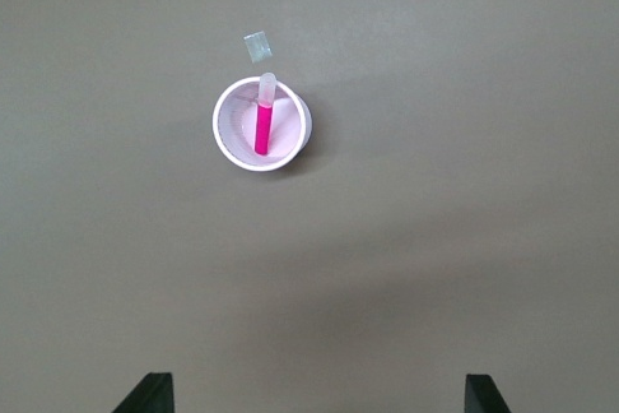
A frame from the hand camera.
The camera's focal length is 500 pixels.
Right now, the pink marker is 351 mm from the gripper tips.
